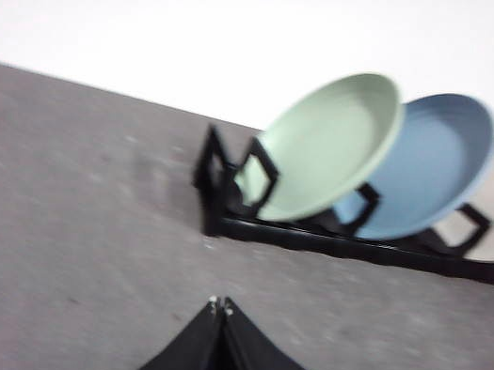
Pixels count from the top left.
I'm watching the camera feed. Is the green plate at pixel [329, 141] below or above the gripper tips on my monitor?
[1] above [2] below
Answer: [1] above
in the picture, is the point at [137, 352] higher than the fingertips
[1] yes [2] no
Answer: [2] no
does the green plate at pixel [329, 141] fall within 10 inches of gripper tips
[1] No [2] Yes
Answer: [1] No
